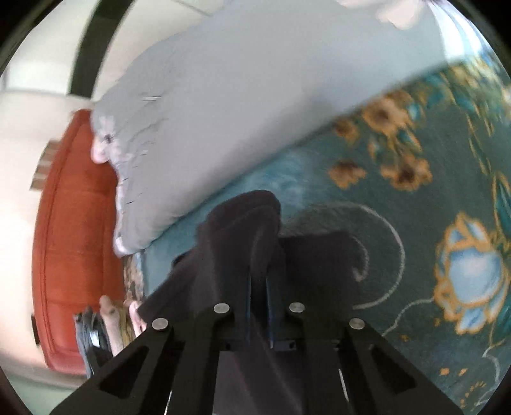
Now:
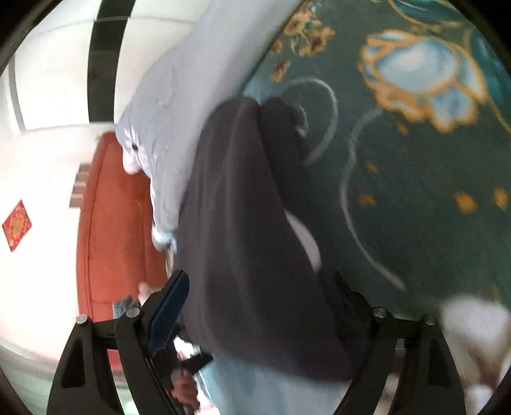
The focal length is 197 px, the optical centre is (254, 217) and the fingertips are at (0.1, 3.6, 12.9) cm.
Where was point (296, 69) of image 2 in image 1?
[371, 192]
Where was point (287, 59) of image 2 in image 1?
[360, 165]
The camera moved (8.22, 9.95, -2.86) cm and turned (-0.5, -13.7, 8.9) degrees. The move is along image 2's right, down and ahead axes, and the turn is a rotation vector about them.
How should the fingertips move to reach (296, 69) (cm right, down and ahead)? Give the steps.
Same point in image 1: (371, 192)
Lens distortion: significant, but it mostly cancels in the depth
Without the rotation = (371, 192) rotated by (0.5, 13.7, -8.9) degrees = (440, 160)
Shift in x = 440 - 296 = 144 px
Pixels from centre = 440 - 254 = 186 px
Depth = (focal length * move right - pixels from centre * move ahead) / shift = (197 * 8.22 - 186 * (-2.86)) / 144 = (1619.34 - (-531.96)) / 144 = 2151.3 / 144 = 14.9 cm
Right of the camera: about 4.2 cm
Down from the camera: about -14.6 cm
Offset = (right, down, depth) - fingertips = (4.2, -14.6, 14.9) - (0.1, 3.6, 12.9) = (4.1, -18.2, 2.0) cm
Between the fingers? no
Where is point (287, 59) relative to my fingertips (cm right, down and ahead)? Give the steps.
Same point in image 1: (360, 165)
Lens distortion: significant, but it mostly cancels in the depth
Without the rotation = (360, 165) rotated by (0.5, 13.7, -8.9) degrees = (419, 131)
Shift in x = 419 - 287 = 132 px
Pixels from centre = 419 - 254 = 165 px
Depth = (focal length * move right - pixels from centre * move ahead) / shift = (197 * 8.22 - 165 * (-2.86)) / 132 = (1619.34 - (-471.9)) / 132 = 2091.24 / 132 = 15.8 cm
Right of the camera: about 3.6 cm
Down from the camera: about -17.0 cm
Offset = (right, down, depth) - fingertips = (3.6, -17.0, 15.8) - (0.1, 3.6, 12.9) = (3.5, -20.6, 2.9) cm
Between the fingers? no
